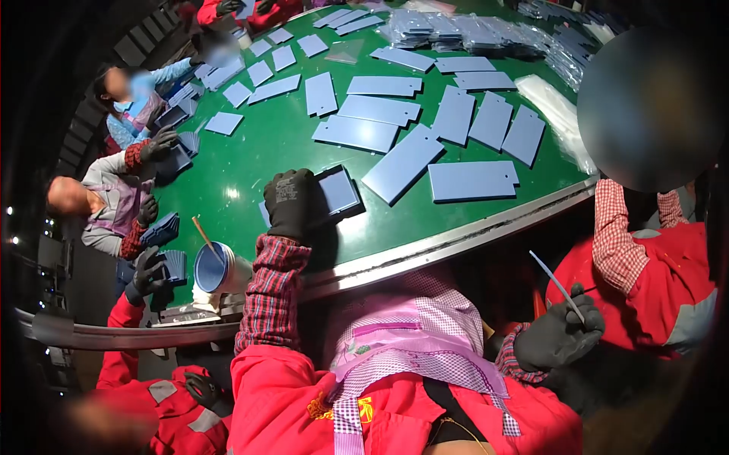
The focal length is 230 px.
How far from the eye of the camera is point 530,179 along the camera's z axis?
0.396 meters

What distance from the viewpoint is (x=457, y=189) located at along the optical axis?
404 mm

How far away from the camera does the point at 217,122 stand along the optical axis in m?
0.624

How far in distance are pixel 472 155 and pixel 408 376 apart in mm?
419

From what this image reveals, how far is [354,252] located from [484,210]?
0.842 feet

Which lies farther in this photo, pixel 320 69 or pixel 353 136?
pixel 320 69

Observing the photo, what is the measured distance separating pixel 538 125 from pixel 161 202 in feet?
3.966

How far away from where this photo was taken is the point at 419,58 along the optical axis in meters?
0.543

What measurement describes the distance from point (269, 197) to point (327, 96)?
350 millimetres

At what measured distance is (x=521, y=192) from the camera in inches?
15.43

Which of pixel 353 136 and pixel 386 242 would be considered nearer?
pixel 386 242

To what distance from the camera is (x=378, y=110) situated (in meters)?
0.492

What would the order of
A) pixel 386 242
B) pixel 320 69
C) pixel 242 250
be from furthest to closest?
pixel 320 69
pixel 242 250
pixel 386 242

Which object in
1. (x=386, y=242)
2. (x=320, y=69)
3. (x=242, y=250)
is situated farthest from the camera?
(x=320, y=69)

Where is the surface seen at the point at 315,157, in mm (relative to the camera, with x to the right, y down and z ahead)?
(-114, -155, 496)

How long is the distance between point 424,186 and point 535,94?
1.529ft

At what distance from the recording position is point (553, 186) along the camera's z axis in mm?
380

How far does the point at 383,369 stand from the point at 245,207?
0.457 m

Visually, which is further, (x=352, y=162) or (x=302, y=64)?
(x=302, y=64)

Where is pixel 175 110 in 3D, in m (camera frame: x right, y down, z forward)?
(-0.814, -0.497, 0.644)

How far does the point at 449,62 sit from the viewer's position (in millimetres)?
520

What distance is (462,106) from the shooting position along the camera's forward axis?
46.4 cm

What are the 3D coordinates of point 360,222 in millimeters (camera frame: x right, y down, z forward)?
(-13, -9, 433)
